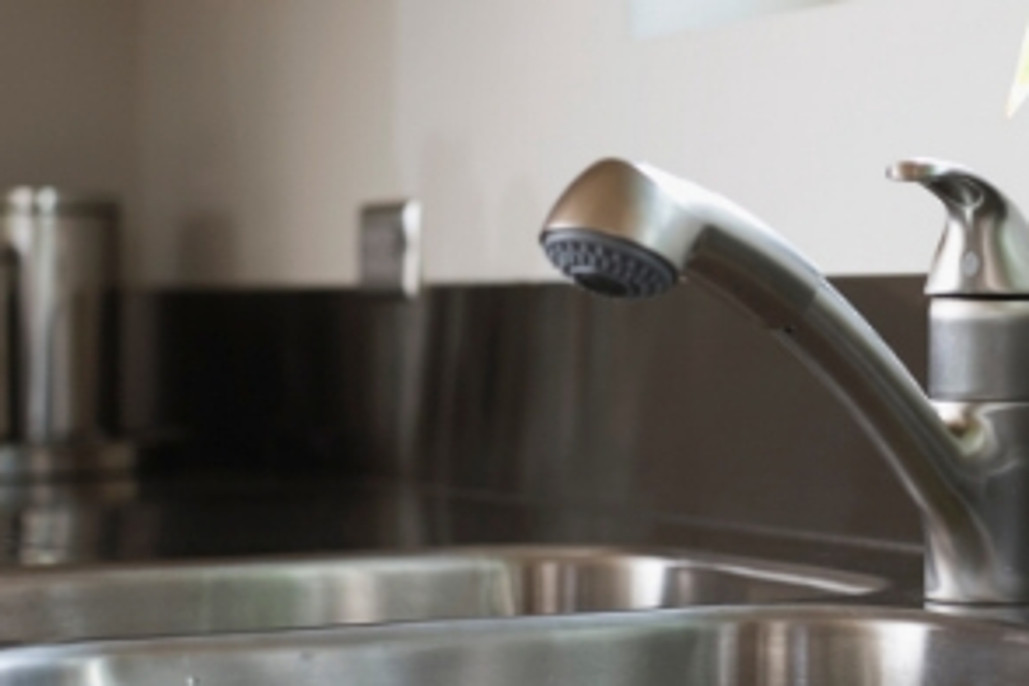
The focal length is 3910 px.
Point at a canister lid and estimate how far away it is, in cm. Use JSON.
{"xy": [22, 201], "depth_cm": 281.0}
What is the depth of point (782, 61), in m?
2.176
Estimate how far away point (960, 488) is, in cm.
174.8
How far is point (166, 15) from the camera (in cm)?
301.9
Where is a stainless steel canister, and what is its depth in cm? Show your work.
Pixel: (54, 299)
Edges: (26, 187), (89, 439)
Span in pixels = sqrt((89 - 26)^2 + (439 - 187)^2) = 260 px
Physical span: about 18.7 cm
Distance from the camera = focal length * physical span / span in pixels = 3910 * 18.7 / 260 = 281.2 cm
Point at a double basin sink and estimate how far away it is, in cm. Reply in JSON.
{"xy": [453, 642], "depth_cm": 173.5}
